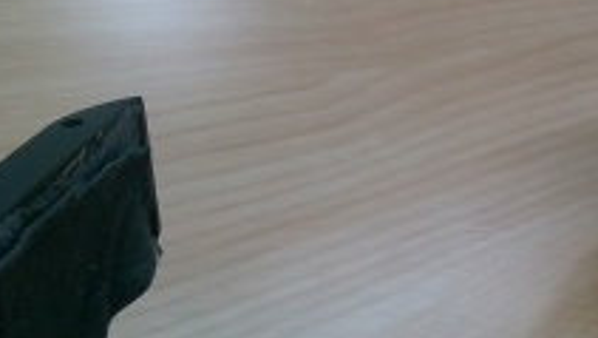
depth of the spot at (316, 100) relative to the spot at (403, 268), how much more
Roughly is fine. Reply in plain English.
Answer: Taking the spot at (403, 268) as the reference, the spot at (316, 100) is farther away by 3 cm.
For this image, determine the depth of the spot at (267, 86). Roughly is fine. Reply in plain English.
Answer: In camera coordinates, the spot at (267, 86) has a depth of 21 cm.
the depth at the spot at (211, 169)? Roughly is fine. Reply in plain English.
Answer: The camera is separated from the spot at (211, 169) by 18 cm.
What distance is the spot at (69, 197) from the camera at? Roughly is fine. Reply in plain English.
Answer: In this image, the depth of the spot at (69, 197) is roughly 7 cm.
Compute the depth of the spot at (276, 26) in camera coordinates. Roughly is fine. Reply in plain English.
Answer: From where the picture was taken, the spot at (276, 26) is about 23 cm away.
